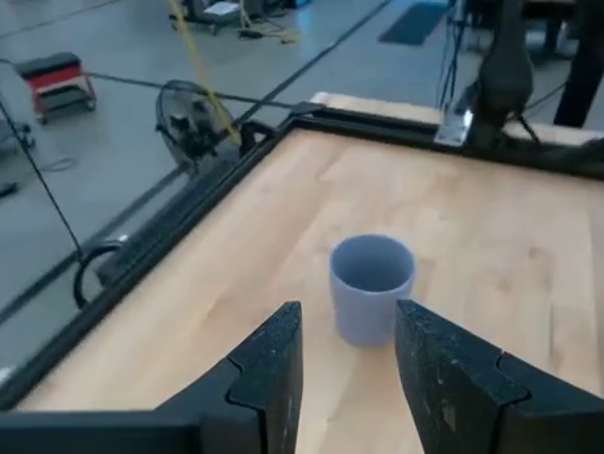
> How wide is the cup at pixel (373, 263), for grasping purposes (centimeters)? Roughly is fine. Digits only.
8
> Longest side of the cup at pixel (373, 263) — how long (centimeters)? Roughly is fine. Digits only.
12
